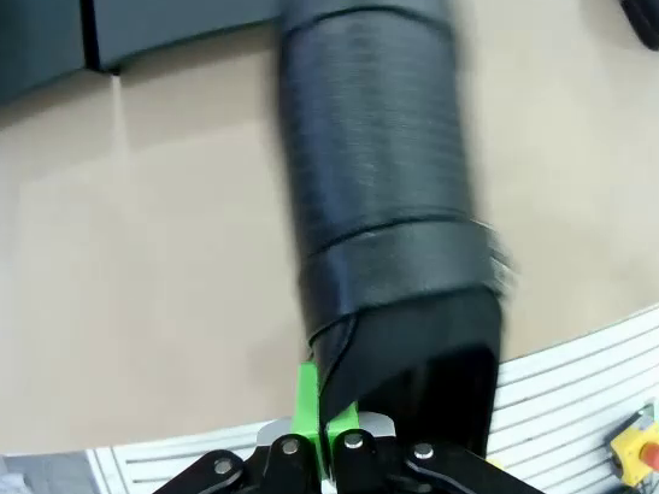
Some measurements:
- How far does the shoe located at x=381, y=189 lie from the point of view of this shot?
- 12.0 cm.
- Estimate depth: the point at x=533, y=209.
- 39.2 cm.
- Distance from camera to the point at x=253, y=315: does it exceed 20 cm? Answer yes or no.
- Yes.
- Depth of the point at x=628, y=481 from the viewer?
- 45.4 cm.
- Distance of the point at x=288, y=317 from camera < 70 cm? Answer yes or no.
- Yes.
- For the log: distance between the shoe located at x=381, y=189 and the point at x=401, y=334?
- 4.0 cm.
